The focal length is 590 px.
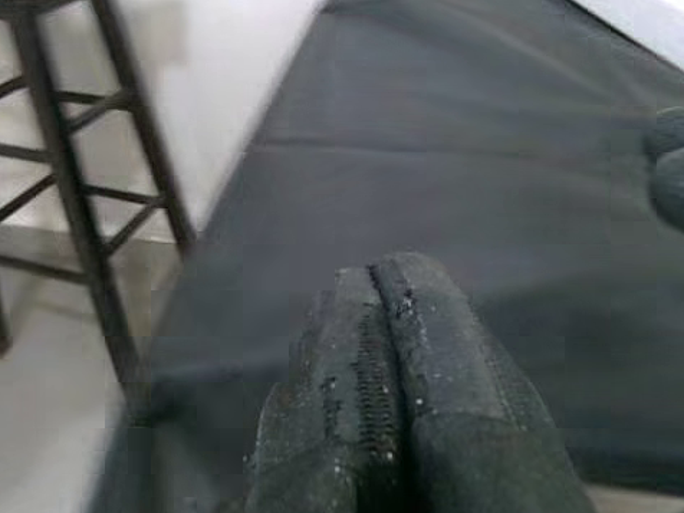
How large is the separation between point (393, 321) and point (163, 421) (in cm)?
11.3

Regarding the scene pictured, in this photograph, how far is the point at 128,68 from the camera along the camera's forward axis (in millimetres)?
879

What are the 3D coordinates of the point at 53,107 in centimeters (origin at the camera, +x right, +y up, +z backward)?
(-38.3, 19.9, -76.1)

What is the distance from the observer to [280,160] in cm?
26.2

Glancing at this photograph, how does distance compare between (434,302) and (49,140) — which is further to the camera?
(49,140)

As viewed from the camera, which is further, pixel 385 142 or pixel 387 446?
pixel 385 142

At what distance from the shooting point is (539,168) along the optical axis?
0.259m

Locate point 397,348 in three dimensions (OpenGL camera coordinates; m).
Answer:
(0.007, -0.011, -0.070)

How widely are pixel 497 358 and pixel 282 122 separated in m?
0.239

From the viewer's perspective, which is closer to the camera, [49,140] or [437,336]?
[437,336]

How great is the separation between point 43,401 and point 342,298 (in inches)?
37.85

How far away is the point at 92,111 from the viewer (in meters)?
0.867

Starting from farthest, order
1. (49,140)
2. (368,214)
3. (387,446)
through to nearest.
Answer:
(49,140), (368,214), (387,446)

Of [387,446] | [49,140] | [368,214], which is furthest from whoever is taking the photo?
[49,140]

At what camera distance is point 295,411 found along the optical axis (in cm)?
6.4

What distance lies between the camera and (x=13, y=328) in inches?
39.60

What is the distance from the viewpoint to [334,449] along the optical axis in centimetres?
5.9

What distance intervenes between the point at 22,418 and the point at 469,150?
86.2 cm

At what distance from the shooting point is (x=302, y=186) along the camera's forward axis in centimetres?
24.8

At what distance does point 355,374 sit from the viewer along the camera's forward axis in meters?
0.065

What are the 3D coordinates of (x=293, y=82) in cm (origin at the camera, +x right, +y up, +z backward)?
(-2.7, 9.8, -32.3)

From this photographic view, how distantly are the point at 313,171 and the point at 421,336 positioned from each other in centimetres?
19.4

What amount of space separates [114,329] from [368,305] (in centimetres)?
88.2
